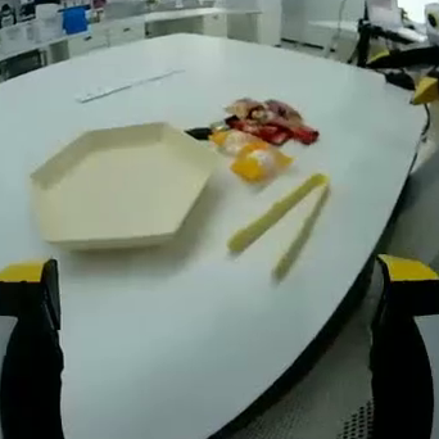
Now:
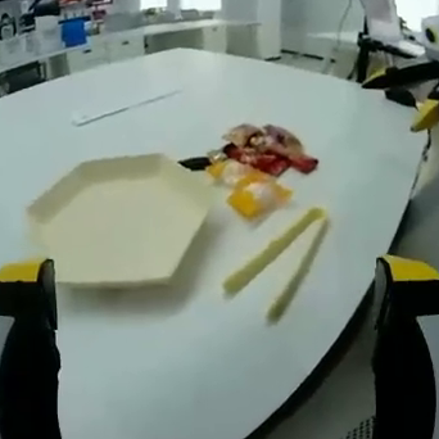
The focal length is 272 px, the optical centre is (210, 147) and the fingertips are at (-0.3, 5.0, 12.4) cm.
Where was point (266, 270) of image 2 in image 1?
[270, 231]
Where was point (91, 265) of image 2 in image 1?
[94, 224]
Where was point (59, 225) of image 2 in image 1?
[62, 190]
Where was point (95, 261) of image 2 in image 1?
[99, 222]
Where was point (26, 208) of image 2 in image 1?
[30, 175]
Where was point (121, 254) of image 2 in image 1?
[125, 215]
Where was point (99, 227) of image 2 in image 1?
[103, 191]
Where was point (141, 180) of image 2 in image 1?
[145, 146]
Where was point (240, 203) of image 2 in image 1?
[243, 168]
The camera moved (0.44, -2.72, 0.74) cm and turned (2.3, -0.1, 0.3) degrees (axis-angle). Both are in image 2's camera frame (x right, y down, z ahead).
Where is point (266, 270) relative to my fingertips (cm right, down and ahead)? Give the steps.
Same point in image 1: (270, 231)
Lens distortion: too large to triangulate
Depth by eye ~ 23.2 cm
Right of the camera ~ 5.2 cm
Down from the camera ~ 11.5 cm
From the fingertips = (right, down, depth) - fingertips = (5.2, 11.5, 23.2) - (-0.3, 5.0, 12.4) = (5.5, 6.5, 10.8) cm
Between the fingers? no
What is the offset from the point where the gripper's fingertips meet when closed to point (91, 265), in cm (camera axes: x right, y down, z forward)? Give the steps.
Same point in image 1: (94, 224)
Lens distortion: too large to triangulate
Depth by eye ~ 22.9 cm
Right of the camera ~ -11.6 cm
Down from the camera ~ 11.5 cm
From the fingertips = (right, down, depth) - fingertips = (-11.6, 11.5, 22.9) - (-0.3, 5.0, 12.4) = (-11.3, 6.5, 10.5) cm
Between the fingers? no
